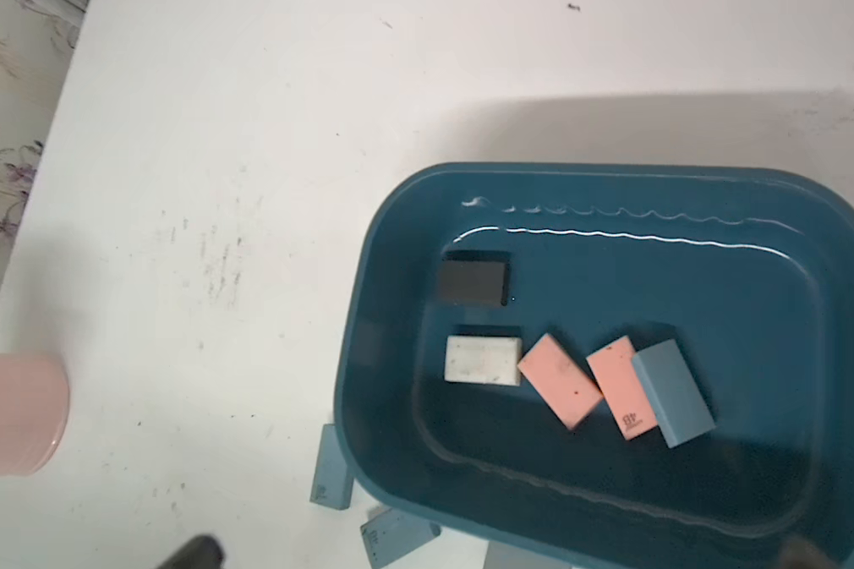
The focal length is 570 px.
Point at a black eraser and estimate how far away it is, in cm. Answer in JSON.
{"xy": [472, 283], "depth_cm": 34.2}
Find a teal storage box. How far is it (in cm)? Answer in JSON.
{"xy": [736, 262], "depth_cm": 29.4}
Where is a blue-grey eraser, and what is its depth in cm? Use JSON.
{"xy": [331, 480], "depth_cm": 35.2}
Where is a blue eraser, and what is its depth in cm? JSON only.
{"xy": [686, 421], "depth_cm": 27.6}
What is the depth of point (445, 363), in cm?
34.5
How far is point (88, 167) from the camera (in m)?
0.533
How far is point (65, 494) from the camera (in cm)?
44.9
